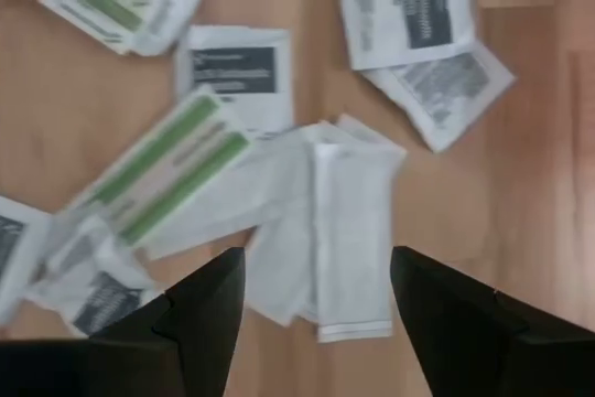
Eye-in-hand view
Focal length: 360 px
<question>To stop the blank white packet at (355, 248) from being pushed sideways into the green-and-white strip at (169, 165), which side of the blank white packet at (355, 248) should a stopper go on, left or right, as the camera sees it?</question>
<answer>left</answer>
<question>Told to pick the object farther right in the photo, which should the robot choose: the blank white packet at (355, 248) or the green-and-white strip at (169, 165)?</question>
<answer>the blank white packet</answer>
